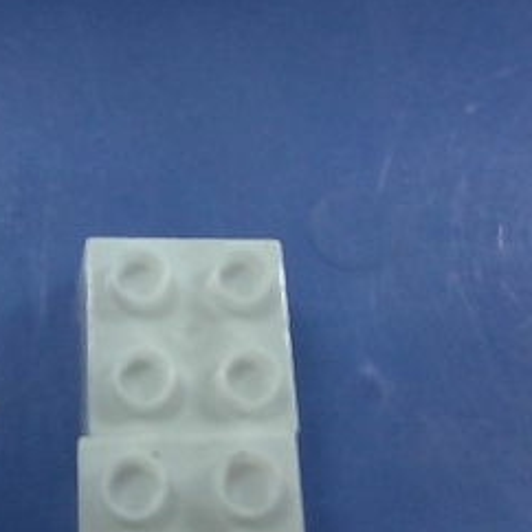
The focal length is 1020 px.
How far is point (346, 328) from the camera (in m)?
0.182
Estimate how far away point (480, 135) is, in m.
0.199
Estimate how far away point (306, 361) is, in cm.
17.9
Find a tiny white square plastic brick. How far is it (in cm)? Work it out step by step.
Position in the image: (185, 313)
Endpoints: (86, 336), (289, 336)
Size in pixels = 289 − 86 = 203 px
Physical size ≈ 3.2 cm
Depth = focal length × physical size / size in pixels = 1020 × 3.2 / 203 = 16.1 cm
